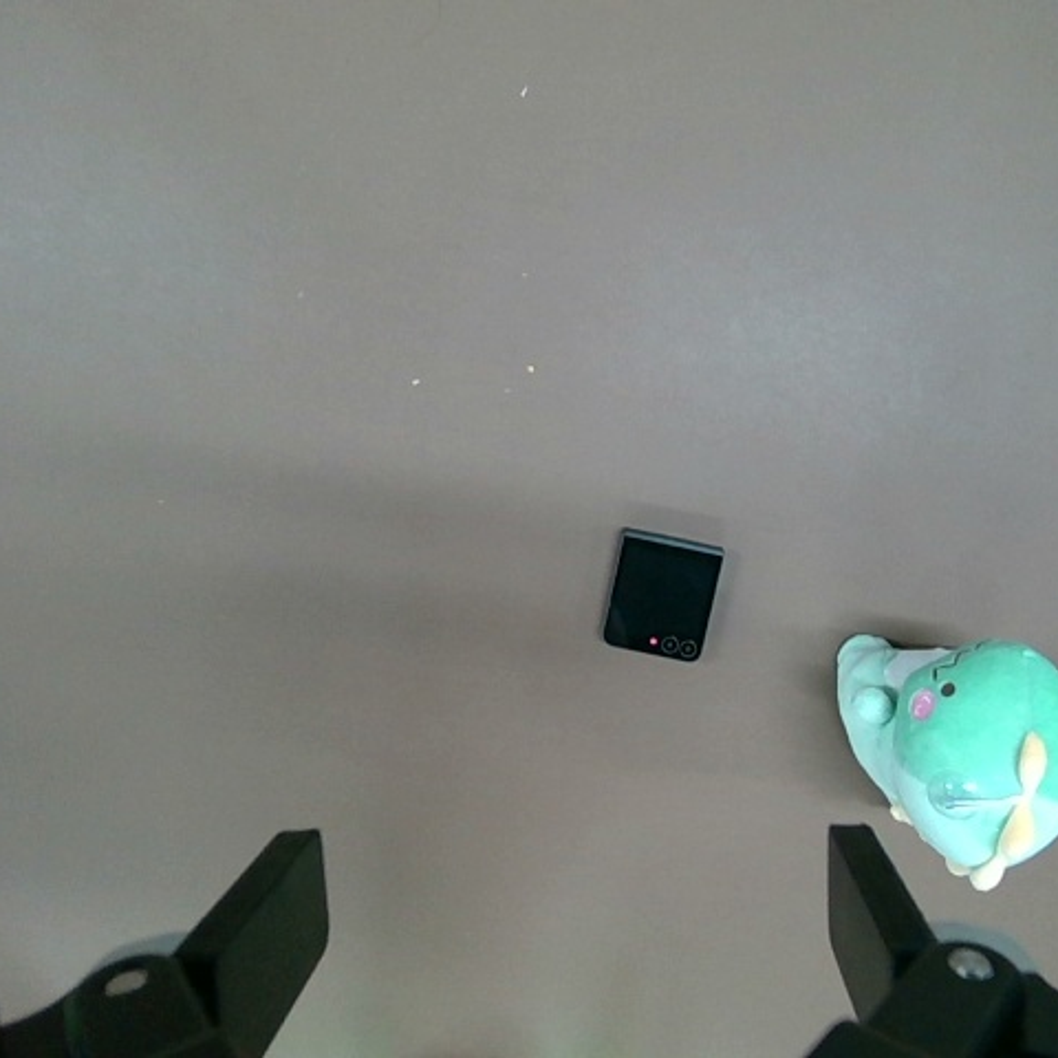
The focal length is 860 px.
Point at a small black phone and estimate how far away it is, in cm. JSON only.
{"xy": [662, 591], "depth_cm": 59.2}
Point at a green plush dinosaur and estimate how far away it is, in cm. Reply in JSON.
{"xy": [970, 754], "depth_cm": 43.8}
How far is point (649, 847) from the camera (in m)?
0.63
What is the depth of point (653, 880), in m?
0.64
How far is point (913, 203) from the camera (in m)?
0.56
